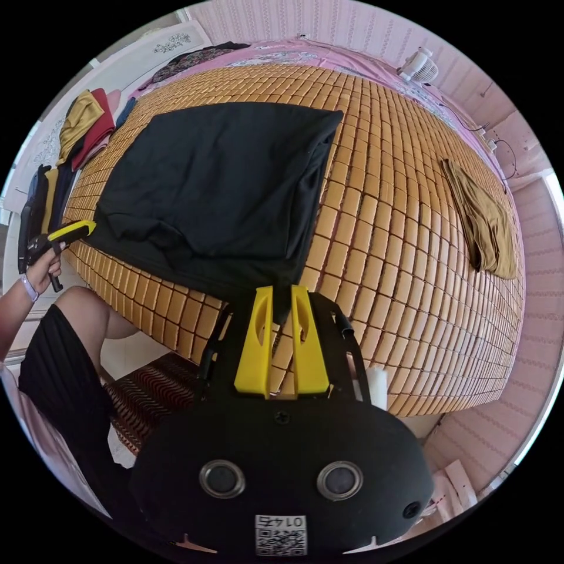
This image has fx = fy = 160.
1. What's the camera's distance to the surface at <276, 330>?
0.184 metres.
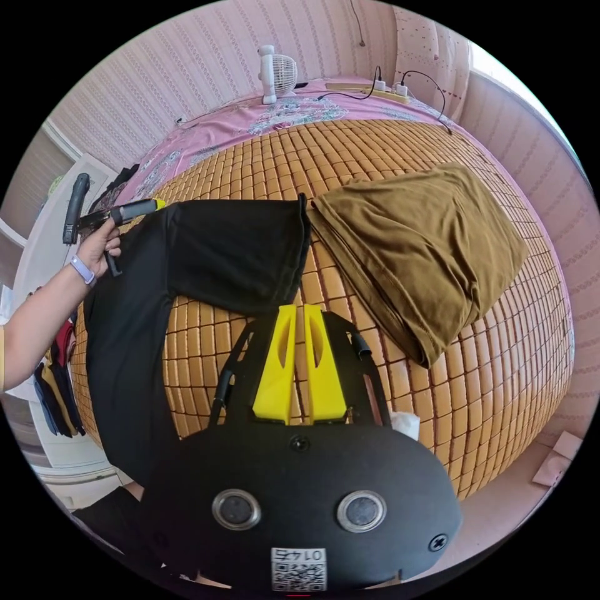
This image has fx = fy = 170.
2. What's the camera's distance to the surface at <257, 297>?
0.213 metres.
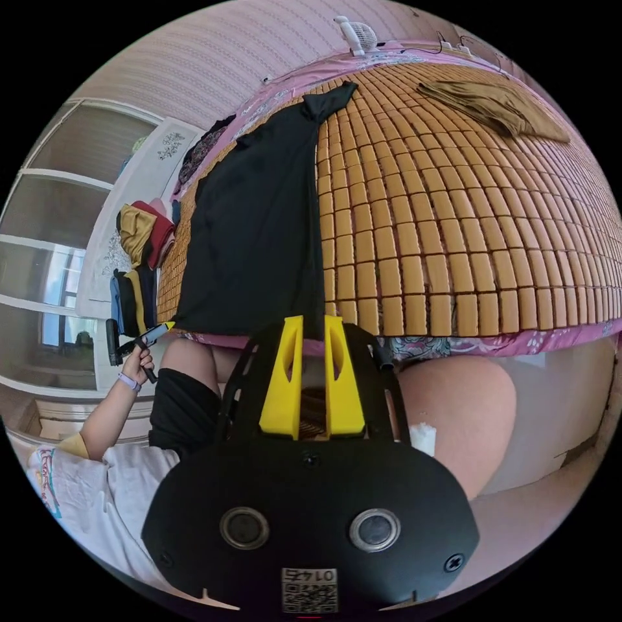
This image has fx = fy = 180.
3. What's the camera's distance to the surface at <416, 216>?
0.165 metres.
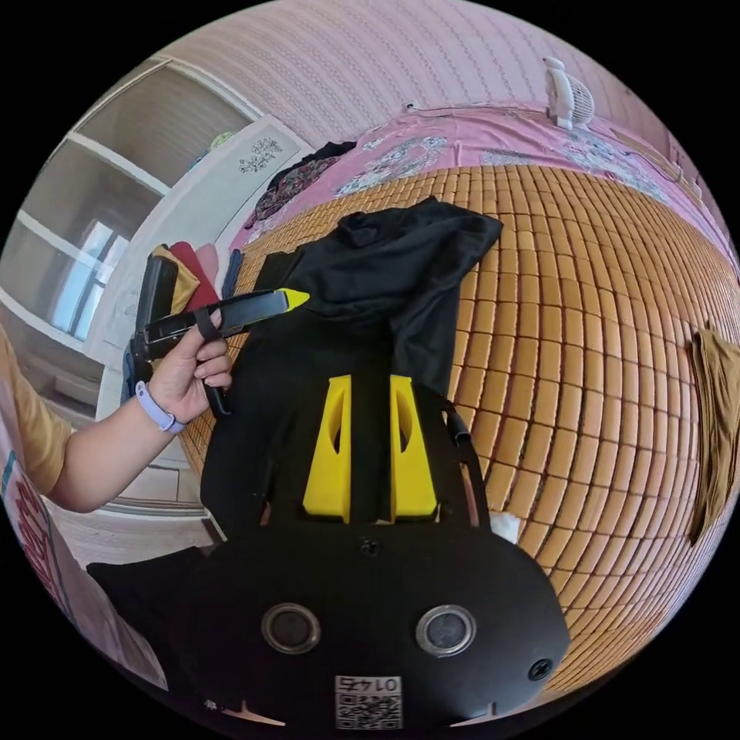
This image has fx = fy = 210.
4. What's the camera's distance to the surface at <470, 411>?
0.191 metres.
